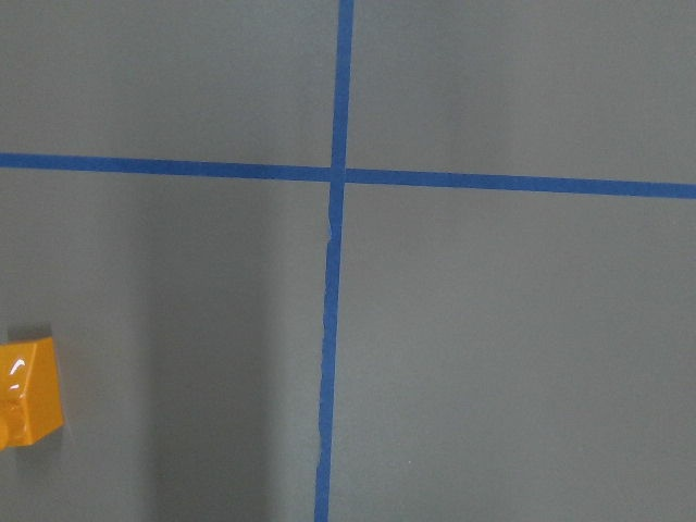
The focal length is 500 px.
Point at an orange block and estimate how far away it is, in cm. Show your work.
Location: (28, 388)
Opposite edges: (32, 338), (32, 445)
Span in the image = 445 - 338 = 107 px
Physical span ≈ 6.8 cm
Depth = focal length × physical span / span in the image = 500 × 6.8 / 107 = 31.8 cm
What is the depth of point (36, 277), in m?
0.349
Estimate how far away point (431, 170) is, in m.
0.346
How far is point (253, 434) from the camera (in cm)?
35.5
